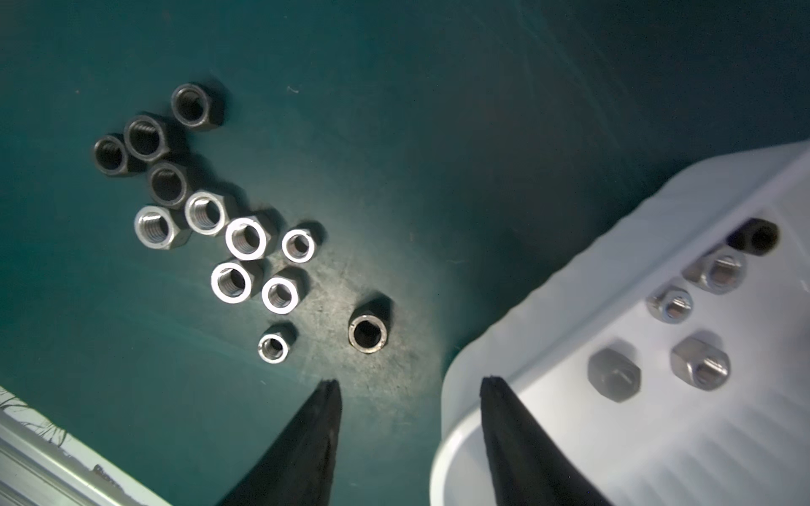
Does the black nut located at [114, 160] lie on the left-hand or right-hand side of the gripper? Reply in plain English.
Relative to the gripper, the black nut located at [114, 160] is on the left.
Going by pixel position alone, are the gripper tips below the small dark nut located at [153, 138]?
Yes.
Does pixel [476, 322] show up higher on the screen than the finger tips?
Yes.
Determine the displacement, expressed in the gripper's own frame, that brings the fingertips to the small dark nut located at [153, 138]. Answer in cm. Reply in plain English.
Measured from the fingertips in the end effector's frame, the small dark nut located at [153, 138] lies 14.7 centimetres left, 6.8 centimetres up and 10.5 centimetres forward.
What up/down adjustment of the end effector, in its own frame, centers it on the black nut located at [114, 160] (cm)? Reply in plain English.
The TCP, moving up or down in the tool frame to center on the black nut located at [114, 160], needs to go 5.7 centimetres up.
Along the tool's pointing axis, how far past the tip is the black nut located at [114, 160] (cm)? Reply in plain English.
Counting only the direction the gripper points, the black nut located at [114, 160] is ahead of the jaw tips by 9.8 centimetres.
